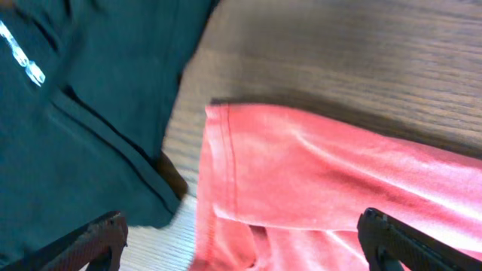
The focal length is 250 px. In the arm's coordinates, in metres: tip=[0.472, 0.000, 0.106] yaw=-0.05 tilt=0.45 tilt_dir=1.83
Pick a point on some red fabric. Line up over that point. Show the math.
Red fabric: pixel (297, 168)
Where the gripper would land: (260, 173)
Error right in the image ~ 0.029 m
Error up in the image ~ 0.004 m
Image right, in the arm's axes = (cos(yaw), sin(yaw)) = (cos(-0.05), sin(-0.05)) = (0.999, -0.050)
Image up, in the arm's axes = (-sin(yaw), cos(yaw)) = (0.050, 0.999)
Move = error right * image right + error up * image up = 0.029 * (0.999, -0.050) + 0.004 * (0.050, 0.999) = (0.029, 0.003) m
Target = tip + move = (0.472, 0.000) + (0.029, 0.003) = (0.501, 0.003) m
Distance to move = sqrt(0.029**2 + 0.003**2) = 0.029 m
Lined up to begin with (within 0.02 m)? 0.029 >= 0.02, so no
